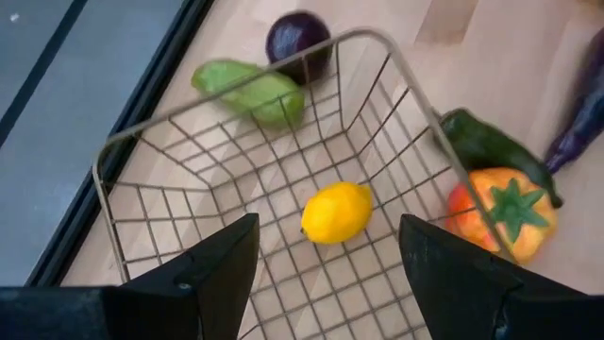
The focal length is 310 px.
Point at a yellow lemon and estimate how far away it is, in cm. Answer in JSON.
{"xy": [337, 212], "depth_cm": 26.5}
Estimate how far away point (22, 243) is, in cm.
34.4
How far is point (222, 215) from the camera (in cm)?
32.9
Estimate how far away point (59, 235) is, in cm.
32.3
